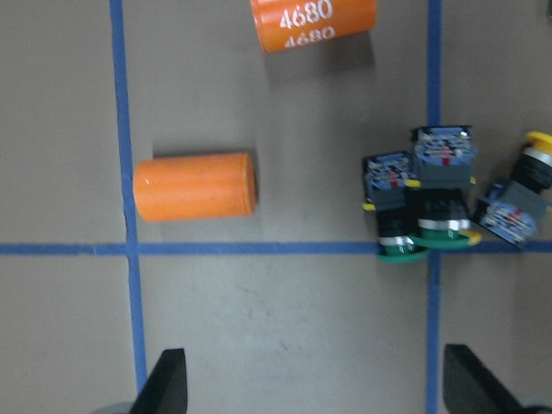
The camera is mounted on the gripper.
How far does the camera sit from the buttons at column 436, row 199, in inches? about 10.7 in
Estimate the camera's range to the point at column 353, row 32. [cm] about 28.9 cm
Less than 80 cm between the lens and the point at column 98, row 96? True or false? true
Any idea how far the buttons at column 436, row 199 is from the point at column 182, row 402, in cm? about 20.1 cm
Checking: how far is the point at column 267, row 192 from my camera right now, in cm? about 33.4 cm
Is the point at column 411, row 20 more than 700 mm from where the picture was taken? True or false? false
